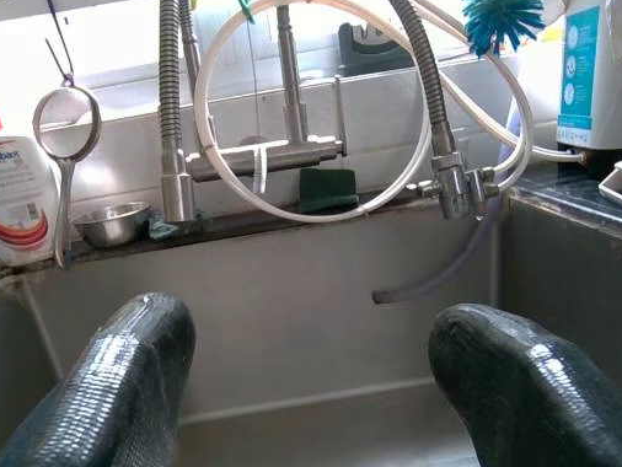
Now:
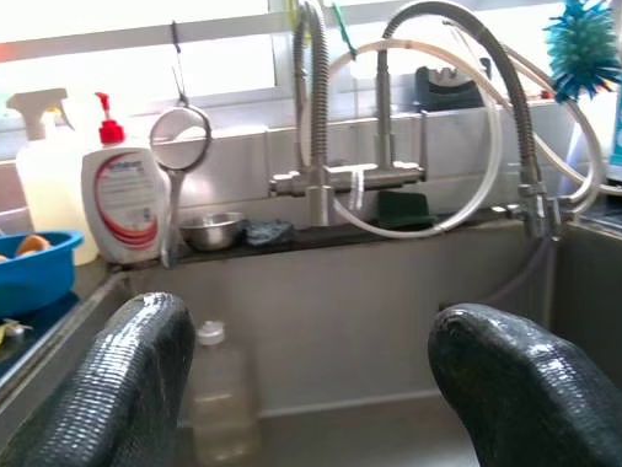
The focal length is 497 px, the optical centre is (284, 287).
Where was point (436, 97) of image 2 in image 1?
[361, 58]
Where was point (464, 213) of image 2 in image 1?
[391, 190]
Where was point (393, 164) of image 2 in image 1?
[307, 138]
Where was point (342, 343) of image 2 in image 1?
[268, 340]
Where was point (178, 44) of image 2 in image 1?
[59, 14]
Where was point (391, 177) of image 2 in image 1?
[303, 154]
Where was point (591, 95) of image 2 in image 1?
[514, 44]
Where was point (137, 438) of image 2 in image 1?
on the gripper
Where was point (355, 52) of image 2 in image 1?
[249, 10]
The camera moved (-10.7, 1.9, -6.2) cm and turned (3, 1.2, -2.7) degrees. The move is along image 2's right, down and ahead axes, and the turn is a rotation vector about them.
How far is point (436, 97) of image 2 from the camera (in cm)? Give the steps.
In image 1: (361, 58)
Lens distortion: small
Without the rotation = (361, 58) rotated by (-3, -1.2, 2.7) degrees = (359, 93)
Parallax in x = 359 − 436 = -77 px
Pixels from centre = 359 − 284 = 75 px
Depth = (focal length × move right − pixels from centre × move ahead) / parallax = (497 × (-10.7) − 75 × (-6.2)) / (-77) = (-5317.9 − (-465)) / (-77) = -4852.9 / (-77) = 63.0 cm
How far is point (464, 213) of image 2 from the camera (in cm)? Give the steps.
In image 1: (391, 190)
Lens distortion: small
Without the rotation = (391, 190) rotated by (-3, -1.2, 2.7) degrees = (383, 222)
Parallax in x = 383 − 464 = -81 px
Pixels from centre = 383 − 284 = 99 px
Depth = (focal length × move right − pixels from centre × move ahead) / parallax = (497 × (-10.7) − 99 × (-6.2)) / (-81) = (-5317.9 − (-613.8)) / (-81) = -4704.1 / (-81) = 58.1 cm
